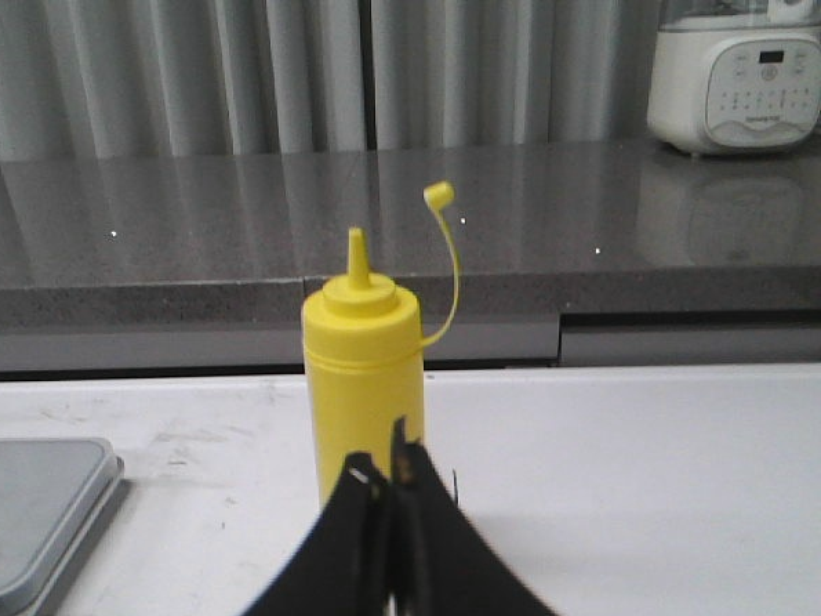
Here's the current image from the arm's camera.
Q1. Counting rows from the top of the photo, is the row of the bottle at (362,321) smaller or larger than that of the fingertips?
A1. Smaller.

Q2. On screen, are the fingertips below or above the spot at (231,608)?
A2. Above.

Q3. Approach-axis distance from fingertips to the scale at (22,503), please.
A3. About 25.2 cm.

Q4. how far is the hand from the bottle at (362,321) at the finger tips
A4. About 21.1 cm.

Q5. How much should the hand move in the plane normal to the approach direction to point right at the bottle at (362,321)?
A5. Left by 1.1 cm, down by 4.6 cm.

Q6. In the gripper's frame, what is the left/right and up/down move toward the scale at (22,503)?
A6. Left by 22.0 cm, down by 18.3 cm.

